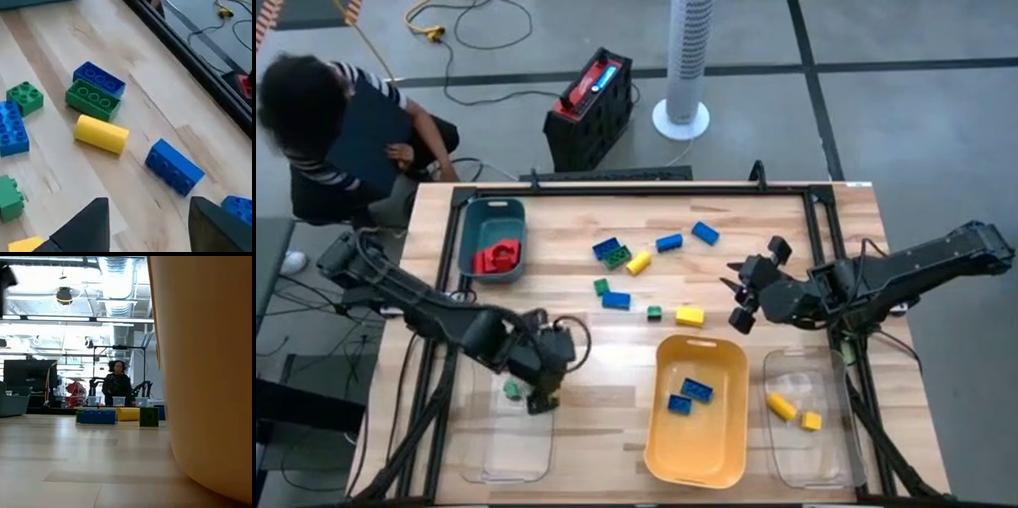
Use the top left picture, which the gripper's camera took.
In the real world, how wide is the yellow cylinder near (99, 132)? 3.1 cm
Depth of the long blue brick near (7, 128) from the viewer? 36.3 cm
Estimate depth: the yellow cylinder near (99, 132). 37.9 cm
